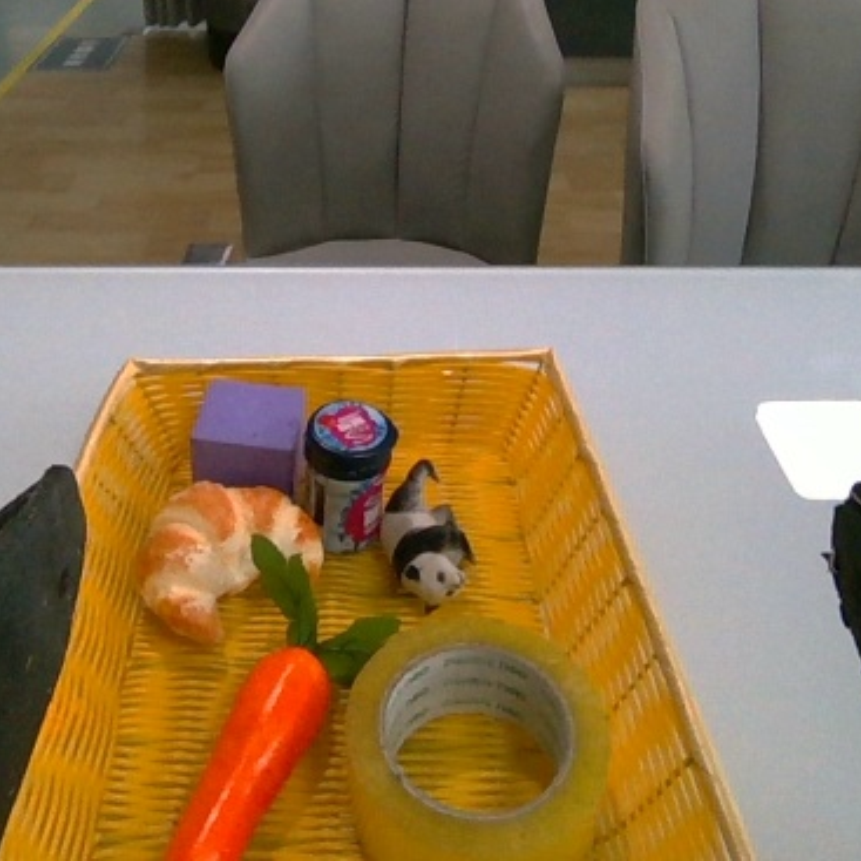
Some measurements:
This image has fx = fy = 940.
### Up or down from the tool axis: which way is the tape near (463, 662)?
down

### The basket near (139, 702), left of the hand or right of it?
left

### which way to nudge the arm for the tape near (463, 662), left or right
right

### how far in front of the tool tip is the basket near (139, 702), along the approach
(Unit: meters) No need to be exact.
approx. 0.22 m

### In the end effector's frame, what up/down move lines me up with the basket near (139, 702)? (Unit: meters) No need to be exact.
down: 0.32 m

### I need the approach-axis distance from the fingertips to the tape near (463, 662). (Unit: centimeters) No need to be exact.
approx. 21 cm

